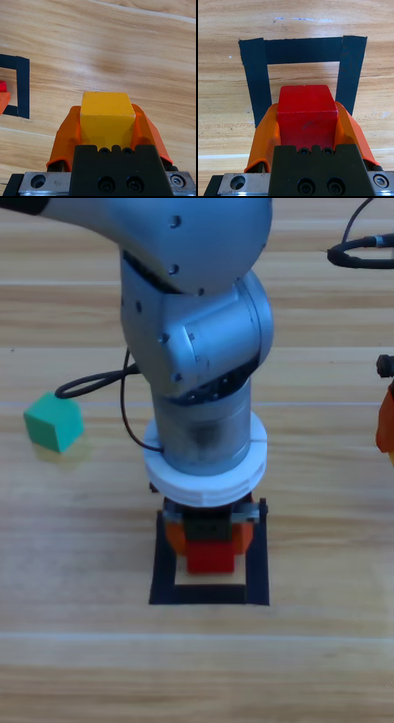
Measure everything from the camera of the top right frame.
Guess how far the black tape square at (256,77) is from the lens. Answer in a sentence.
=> Looking through the camera, the black tape square at (256,77) is about 14.3 cm away.
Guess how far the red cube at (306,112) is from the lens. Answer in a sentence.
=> Looking through the camera, the red cube at (306,112) is about 10.3 cm away.
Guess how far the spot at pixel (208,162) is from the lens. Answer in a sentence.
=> Looking through the camera, the spot at pixel (208,162) is about 19.7 cm away.
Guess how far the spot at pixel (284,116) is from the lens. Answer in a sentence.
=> Looking through the camera, the spot at pixel (284,116) is about 10.5 cm away.
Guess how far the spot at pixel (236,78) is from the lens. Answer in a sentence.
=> Looking through the camera, the spot at pixel (236,78) is about 14.3 cm away.
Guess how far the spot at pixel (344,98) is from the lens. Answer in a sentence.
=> Looking through the camera, the spot at pixel (344,98) is about 15.7 cm away.
